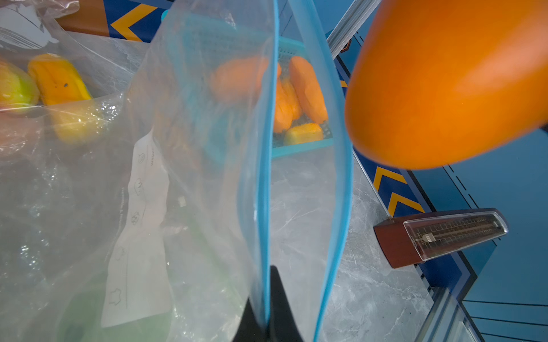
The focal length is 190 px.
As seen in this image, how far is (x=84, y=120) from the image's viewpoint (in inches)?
9.59

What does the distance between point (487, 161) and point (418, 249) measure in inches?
9.30

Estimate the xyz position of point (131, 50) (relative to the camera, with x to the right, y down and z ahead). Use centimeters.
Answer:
(-25.6, -20.6, 36.1)

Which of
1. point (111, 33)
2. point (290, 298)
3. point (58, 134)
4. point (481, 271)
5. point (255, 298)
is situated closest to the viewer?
point (255, 298)

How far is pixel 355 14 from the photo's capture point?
550mm

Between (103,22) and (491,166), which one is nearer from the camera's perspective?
(103,22)

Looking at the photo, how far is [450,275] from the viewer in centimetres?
50.4

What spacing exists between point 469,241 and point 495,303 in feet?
0.817

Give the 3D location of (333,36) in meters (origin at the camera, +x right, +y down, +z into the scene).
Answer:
(0.207, -0.392, 0.610)

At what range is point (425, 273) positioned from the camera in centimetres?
54.7

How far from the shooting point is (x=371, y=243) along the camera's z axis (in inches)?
17.60

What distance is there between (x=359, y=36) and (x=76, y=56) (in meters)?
0.673

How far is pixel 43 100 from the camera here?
0.224m

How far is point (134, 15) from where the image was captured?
0.361 m

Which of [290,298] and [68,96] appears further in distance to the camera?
[290,298]

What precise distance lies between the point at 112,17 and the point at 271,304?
0.503 metres

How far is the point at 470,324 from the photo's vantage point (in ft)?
1.607

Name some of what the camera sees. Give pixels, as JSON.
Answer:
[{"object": "teal perforated plastic basket", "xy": [298, 149]}]
